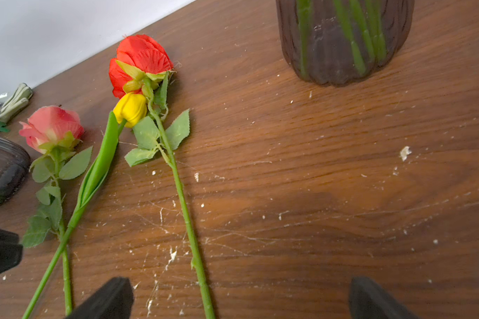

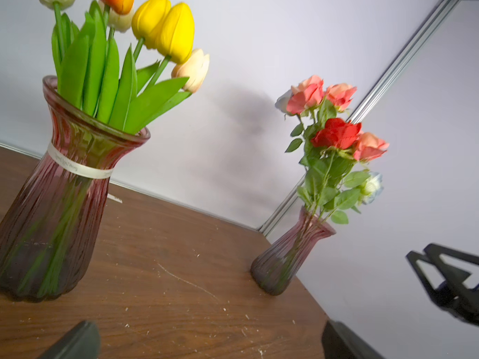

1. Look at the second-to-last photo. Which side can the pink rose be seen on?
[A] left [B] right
[A] left
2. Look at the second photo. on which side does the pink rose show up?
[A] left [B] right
[B] right
